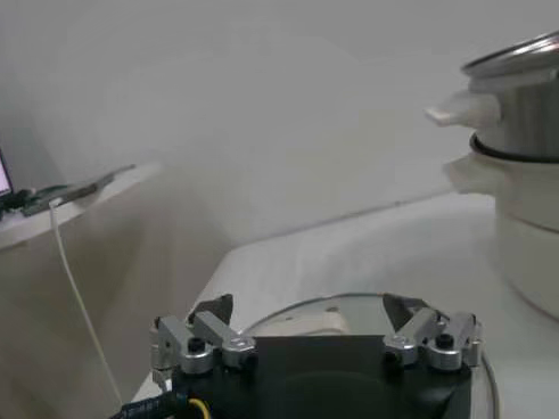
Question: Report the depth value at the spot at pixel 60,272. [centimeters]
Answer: approximately 84.6 centimetres

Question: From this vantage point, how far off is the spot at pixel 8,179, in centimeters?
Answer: approximately 67.9 centimetres

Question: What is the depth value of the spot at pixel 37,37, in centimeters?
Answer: approximately 68.4 centimetres

